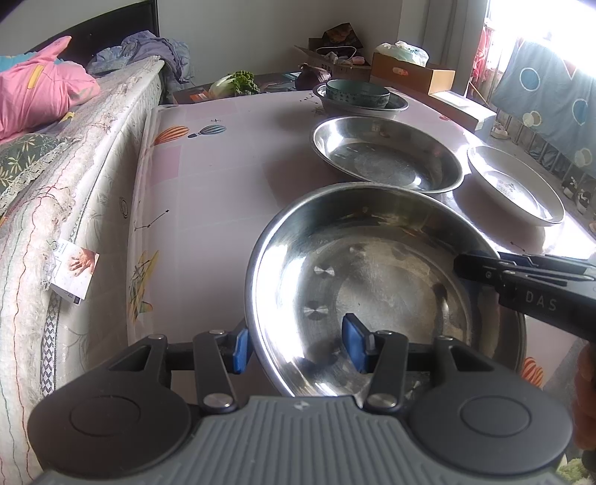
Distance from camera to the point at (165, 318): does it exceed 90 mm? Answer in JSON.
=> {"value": true}
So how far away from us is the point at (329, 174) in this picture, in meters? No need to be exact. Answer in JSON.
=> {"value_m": 0.32}
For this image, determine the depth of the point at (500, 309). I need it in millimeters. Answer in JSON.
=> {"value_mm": 152}
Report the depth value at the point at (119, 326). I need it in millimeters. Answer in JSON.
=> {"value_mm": 331}
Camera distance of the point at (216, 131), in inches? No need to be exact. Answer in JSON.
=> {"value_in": 16}
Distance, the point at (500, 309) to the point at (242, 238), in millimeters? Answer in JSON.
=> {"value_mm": 218}
